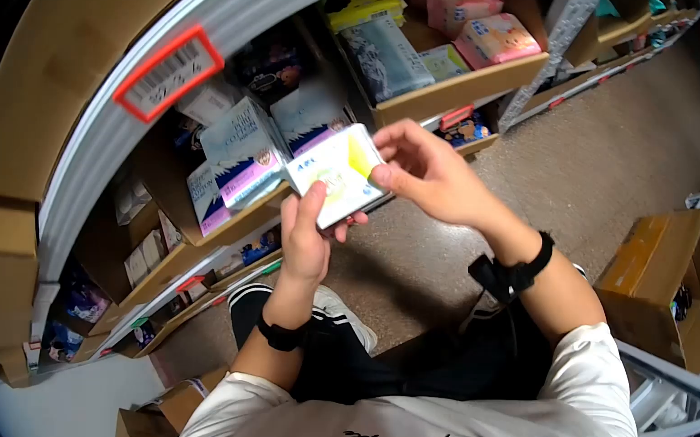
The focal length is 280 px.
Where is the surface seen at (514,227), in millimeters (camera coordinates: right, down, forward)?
(169, 9, 253)

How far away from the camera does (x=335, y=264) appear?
3.141 ft

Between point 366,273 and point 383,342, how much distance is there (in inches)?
9.83

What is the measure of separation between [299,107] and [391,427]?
1.427 ft

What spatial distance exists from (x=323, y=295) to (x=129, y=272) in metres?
0.600

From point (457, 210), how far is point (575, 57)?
1.639 feet

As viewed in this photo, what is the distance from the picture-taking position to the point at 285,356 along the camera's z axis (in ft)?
1.090

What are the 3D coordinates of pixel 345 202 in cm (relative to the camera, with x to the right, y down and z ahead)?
(-0.4, -1.5, 26.5)

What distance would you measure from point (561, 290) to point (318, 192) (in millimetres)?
284

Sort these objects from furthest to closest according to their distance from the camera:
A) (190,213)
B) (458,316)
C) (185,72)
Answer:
(458,316) → (190,213) → (185,72)

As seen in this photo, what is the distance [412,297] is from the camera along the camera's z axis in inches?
34.19

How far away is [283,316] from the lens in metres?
0.313

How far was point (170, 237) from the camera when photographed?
443mm

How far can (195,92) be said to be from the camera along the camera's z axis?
10.82 inches

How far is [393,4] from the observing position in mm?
343

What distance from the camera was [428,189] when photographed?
24.8 centimetres

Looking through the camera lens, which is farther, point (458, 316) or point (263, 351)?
point (458, 316)

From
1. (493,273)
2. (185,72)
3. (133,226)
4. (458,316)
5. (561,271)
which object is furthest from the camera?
(458,316)

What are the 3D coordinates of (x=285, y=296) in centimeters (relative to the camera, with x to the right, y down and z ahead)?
(-7.4, 8.8, 30.3)

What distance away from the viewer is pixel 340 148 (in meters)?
0.257

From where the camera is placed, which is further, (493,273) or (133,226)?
(133,226)

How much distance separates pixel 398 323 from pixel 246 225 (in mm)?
631

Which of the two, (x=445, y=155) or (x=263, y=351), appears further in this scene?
(x=263, y=351)
